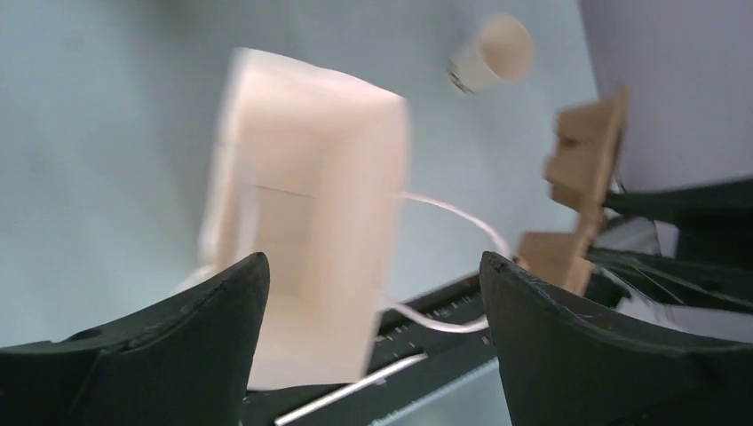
end effector to the paper bag seen at [309, 168] axial: 11.8 inches
the paper bag seen at [309, 168] left or right of hand: Left
